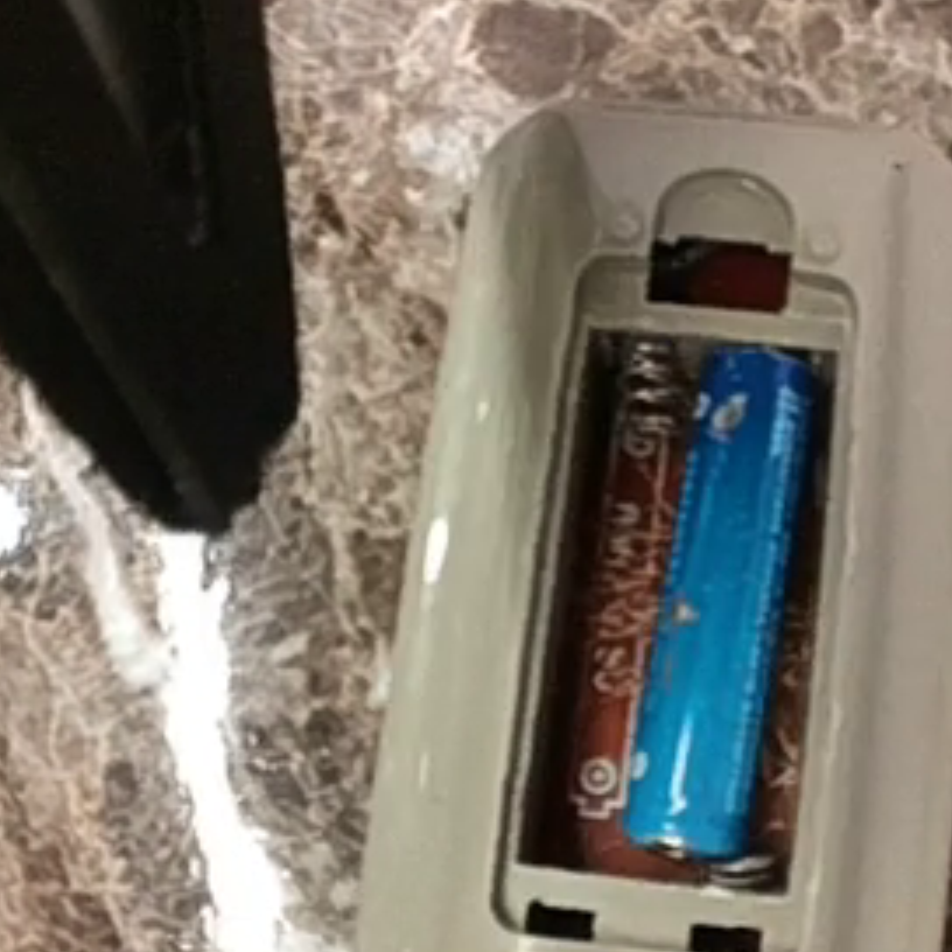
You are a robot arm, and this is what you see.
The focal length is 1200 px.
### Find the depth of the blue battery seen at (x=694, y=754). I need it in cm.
9.2

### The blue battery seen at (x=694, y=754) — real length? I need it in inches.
1.7

